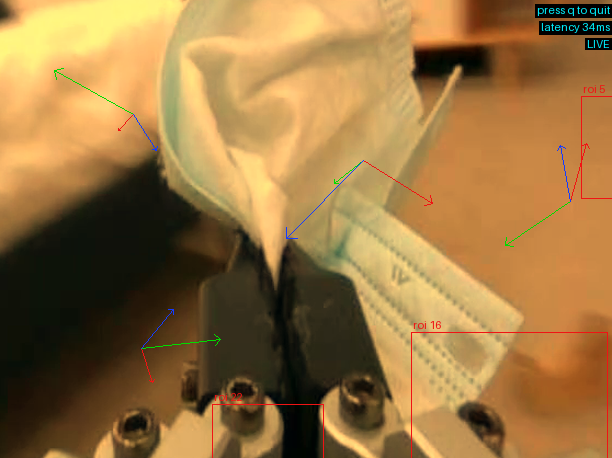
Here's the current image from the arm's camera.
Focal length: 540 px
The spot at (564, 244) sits 49 inches from the camera.
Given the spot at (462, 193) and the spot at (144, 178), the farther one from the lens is the spot at (462, 193).
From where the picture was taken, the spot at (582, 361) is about 34 inches away.
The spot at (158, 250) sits 43 inches from the camera.
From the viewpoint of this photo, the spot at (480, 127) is 73 inches away.
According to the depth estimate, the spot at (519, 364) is 33 inches from the camera.
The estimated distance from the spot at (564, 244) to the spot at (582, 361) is 16 inches.
